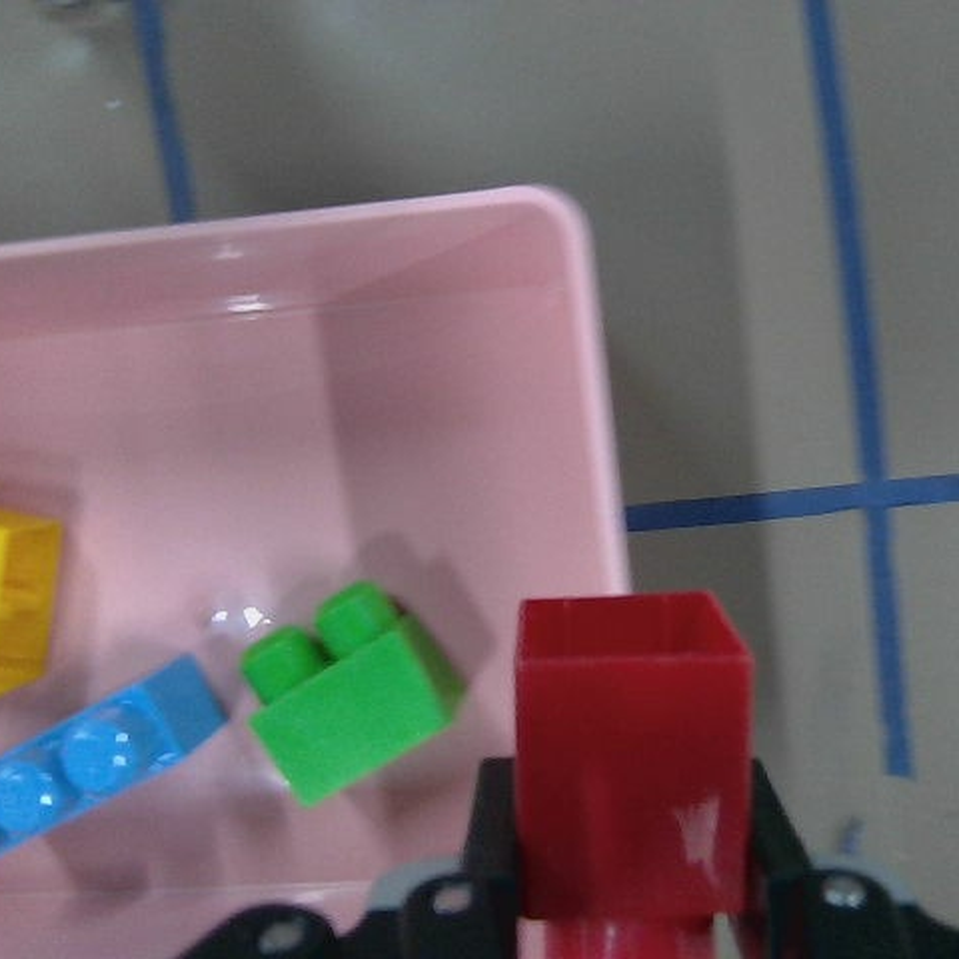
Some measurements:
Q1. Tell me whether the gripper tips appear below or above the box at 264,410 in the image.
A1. Below

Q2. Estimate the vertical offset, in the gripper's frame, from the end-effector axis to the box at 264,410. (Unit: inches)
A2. Up by 2.5 inches

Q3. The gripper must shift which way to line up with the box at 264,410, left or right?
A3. Left

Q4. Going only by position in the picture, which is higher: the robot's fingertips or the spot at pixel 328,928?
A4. The robot's fingertips

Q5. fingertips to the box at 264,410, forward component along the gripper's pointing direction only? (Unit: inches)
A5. 6.8 inches

